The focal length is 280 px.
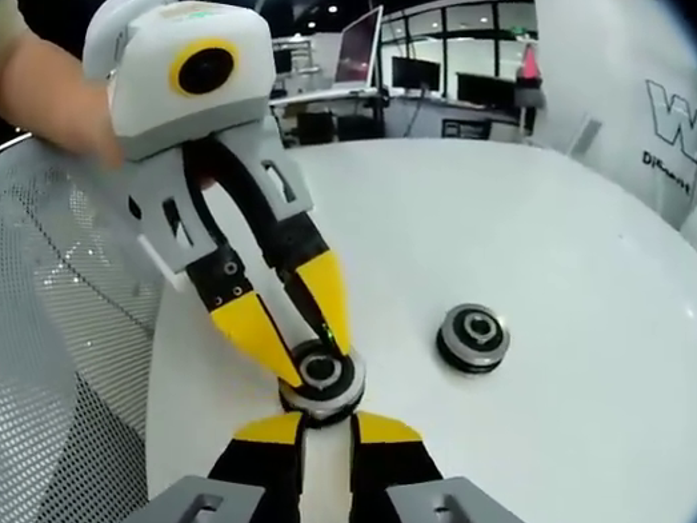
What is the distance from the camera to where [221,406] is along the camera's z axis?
0.122 meters

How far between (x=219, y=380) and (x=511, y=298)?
208 millimetres

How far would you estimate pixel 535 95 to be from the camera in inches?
63.24

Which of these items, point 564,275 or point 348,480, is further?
point 564,275

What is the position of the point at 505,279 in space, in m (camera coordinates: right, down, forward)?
(0.131, 0.014, 0.208)

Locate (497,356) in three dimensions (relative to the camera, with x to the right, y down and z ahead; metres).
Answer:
(0.080, 0.049, 0.129)

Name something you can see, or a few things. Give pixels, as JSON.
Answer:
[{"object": "mesh chair", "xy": [16, 376]}, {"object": "black rubber ring", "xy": [321, 379]}]

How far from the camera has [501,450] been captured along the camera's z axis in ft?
0.334

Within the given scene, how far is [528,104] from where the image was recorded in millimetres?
1684

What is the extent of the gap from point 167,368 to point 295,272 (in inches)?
4.13

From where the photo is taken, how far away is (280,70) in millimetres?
2780

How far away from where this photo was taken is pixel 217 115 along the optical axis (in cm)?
8.5

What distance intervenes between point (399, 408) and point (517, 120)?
2.595 meters

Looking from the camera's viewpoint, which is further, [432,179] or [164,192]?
[432,179]

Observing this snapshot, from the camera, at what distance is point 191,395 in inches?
4.88

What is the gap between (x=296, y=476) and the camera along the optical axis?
0.063m

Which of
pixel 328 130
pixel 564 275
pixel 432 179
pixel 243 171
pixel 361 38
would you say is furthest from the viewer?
pixel 328 130

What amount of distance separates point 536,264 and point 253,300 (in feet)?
0.812
